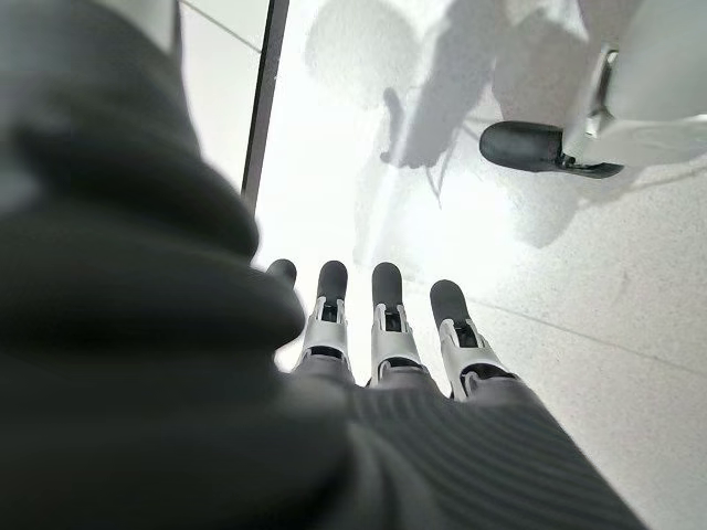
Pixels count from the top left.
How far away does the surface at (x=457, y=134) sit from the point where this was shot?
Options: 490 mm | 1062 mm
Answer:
490 mm
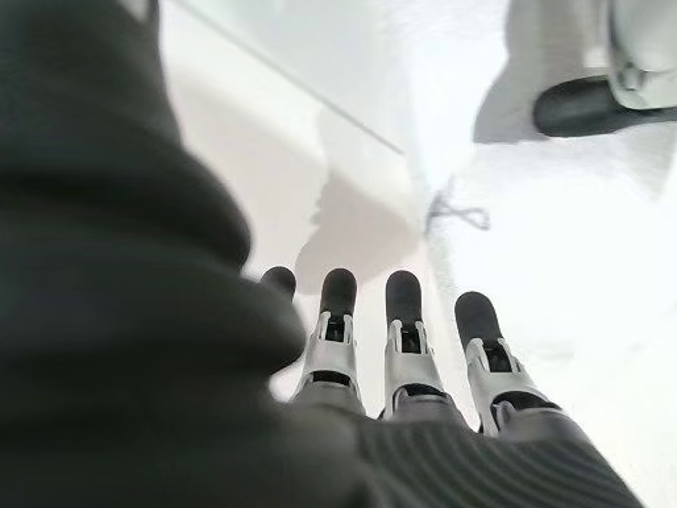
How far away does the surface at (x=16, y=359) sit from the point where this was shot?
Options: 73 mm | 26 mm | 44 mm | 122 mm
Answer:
44 mm
